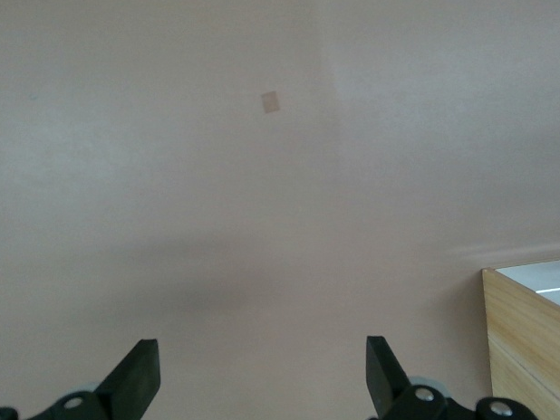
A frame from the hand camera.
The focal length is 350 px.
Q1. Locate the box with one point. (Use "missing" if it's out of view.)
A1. column 533, row 339

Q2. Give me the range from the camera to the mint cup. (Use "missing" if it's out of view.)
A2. missing

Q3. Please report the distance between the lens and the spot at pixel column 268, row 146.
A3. 21.6 inches

